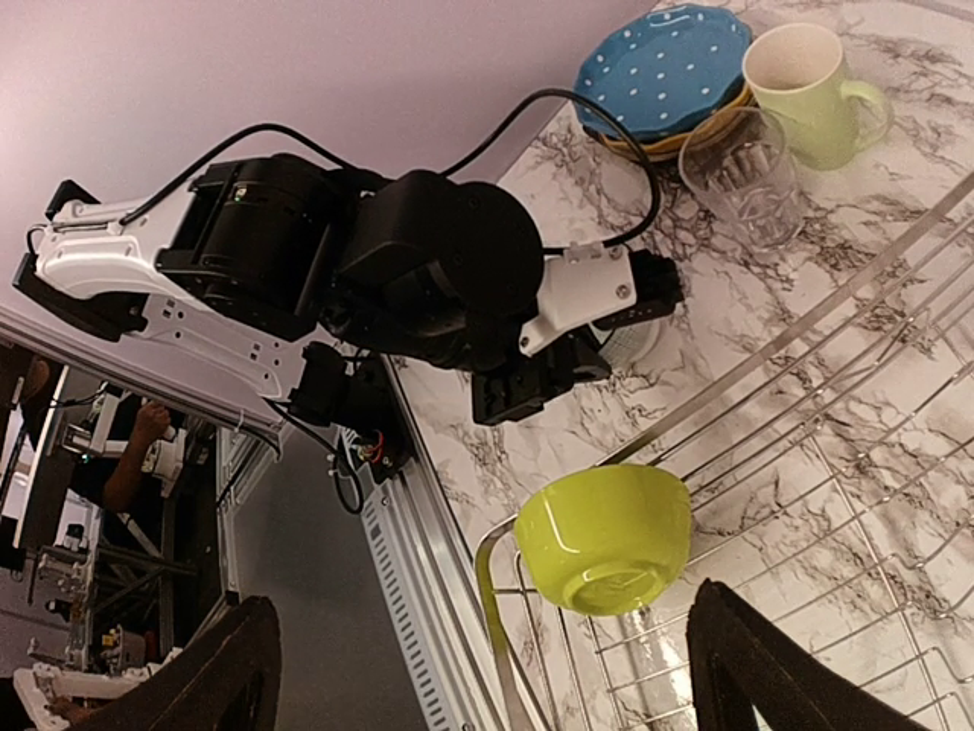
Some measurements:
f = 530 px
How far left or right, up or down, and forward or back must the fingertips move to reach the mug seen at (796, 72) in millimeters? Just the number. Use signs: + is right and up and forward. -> (255, 151, 328)
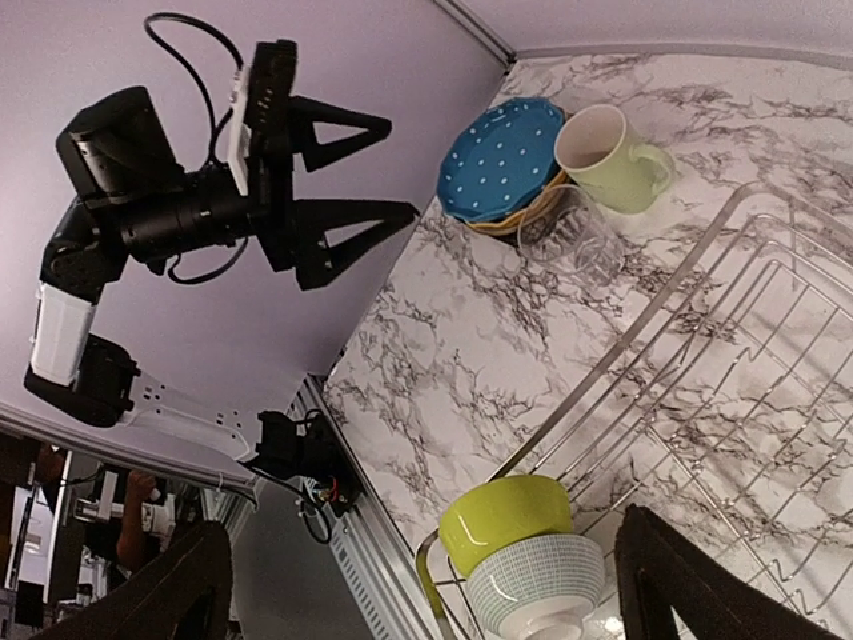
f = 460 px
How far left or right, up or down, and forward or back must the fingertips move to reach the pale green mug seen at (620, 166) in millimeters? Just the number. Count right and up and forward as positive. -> (183, 43, 332)
